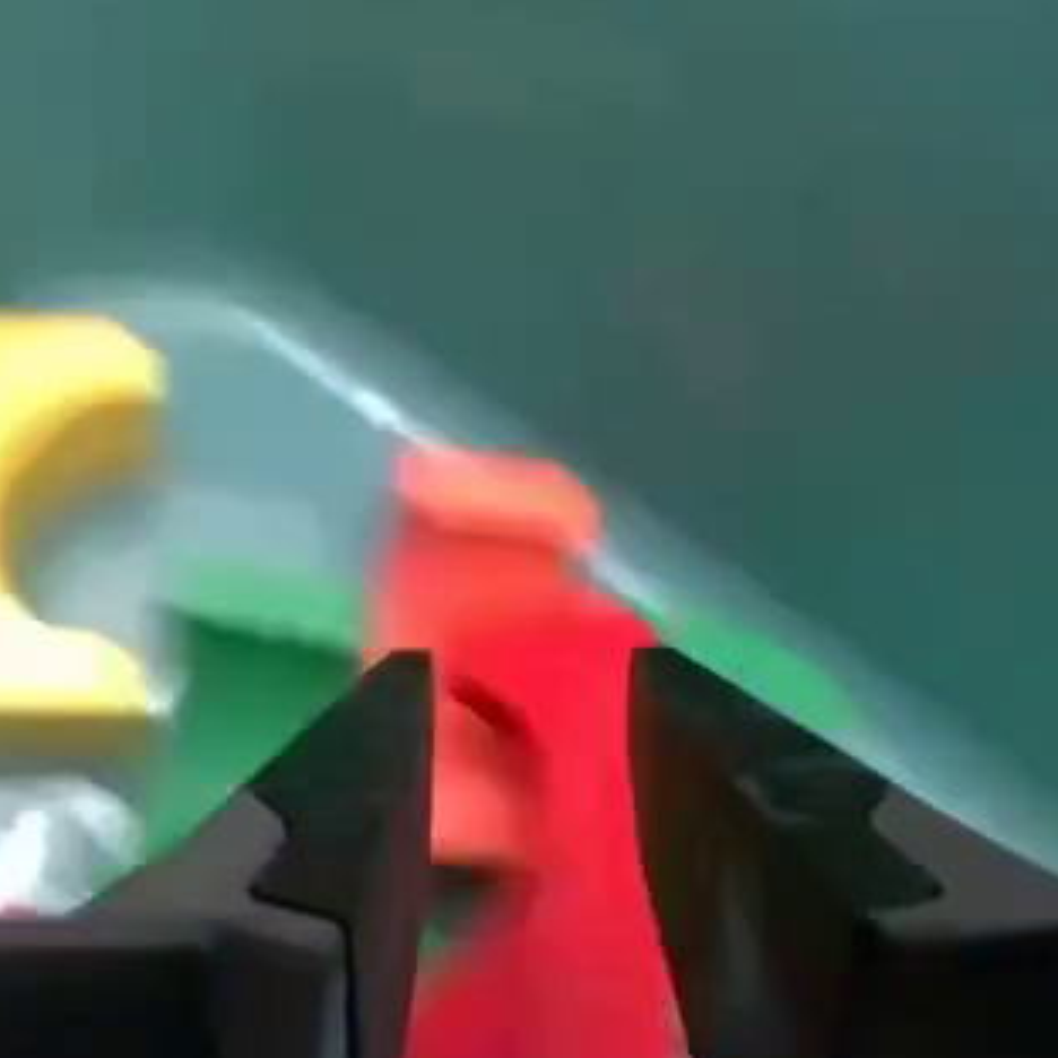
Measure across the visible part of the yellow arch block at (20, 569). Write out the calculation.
Actual size: about 6.9 cm
Edge pixels: (17, 754), (26, 314)
Apparent size = sqrt((26 - 17)^2 + (754 - 314)^2) = 440 px
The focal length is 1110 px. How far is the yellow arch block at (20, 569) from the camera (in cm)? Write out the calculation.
Distance = focal length * actual size / apparent size = 1110 * 6.9 / 440 = 17.4 cm
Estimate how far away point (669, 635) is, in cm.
19.4
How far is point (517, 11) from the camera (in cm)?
15.2
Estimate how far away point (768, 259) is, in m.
0.16
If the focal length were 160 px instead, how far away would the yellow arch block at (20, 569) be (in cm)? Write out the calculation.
Distance = focal length * actual size / apparent size = 160 * 6.9 / 440 = 2.5 cm
